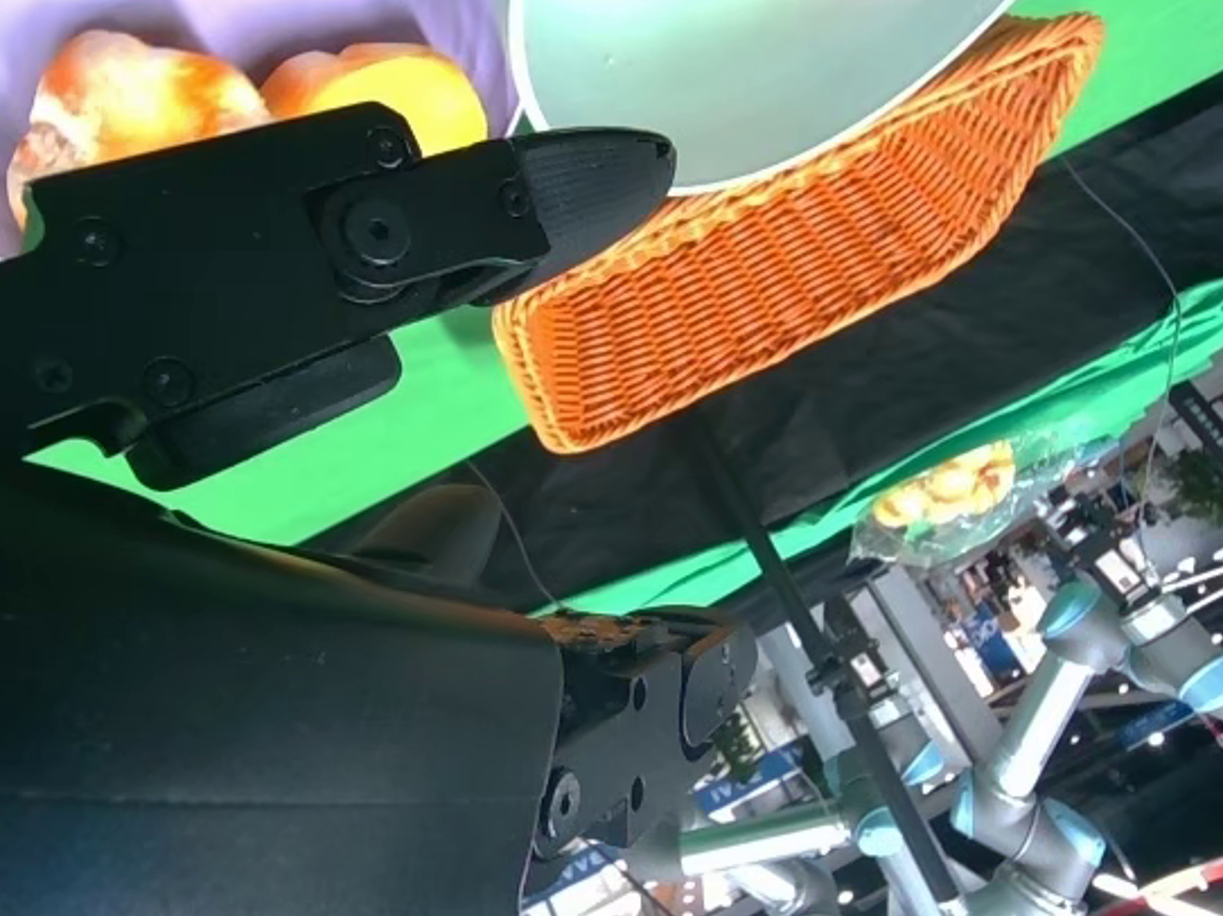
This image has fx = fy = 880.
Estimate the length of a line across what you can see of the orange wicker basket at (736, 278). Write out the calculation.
True size ≈ 28.6 cm
Opposite edges: (522, 395), (1077, 92)
Size in the image = √((1077 − 522)² + (395 − 92)²) = 632 px
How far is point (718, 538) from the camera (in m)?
0.941
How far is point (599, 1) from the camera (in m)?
0.306
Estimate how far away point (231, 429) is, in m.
0.082
